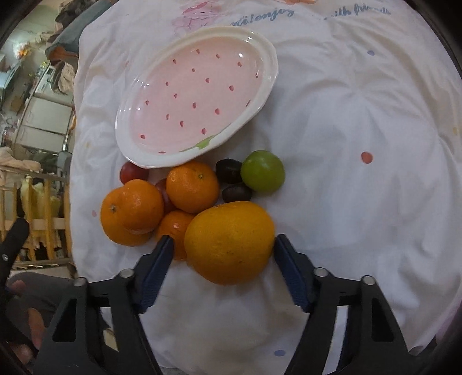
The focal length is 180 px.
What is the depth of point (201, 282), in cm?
13.5
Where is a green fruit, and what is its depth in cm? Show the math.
Pixel: (262, 171)
Opposite edges: (246, 158), (281, 186)
Apparent size = √((281 − 246)² + (186 − 158)²) = 45 px
Physical size ≈ 3.1 cm
Depth = focal length × physical size / apparent size = 180 × 3.1 / 45 = 12.4 cm
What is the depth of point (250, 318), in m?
0.11
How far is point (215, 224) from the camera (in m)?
0.10
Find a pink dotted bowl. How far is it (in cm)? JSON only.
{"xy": [212, 80], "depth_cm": 17.3}
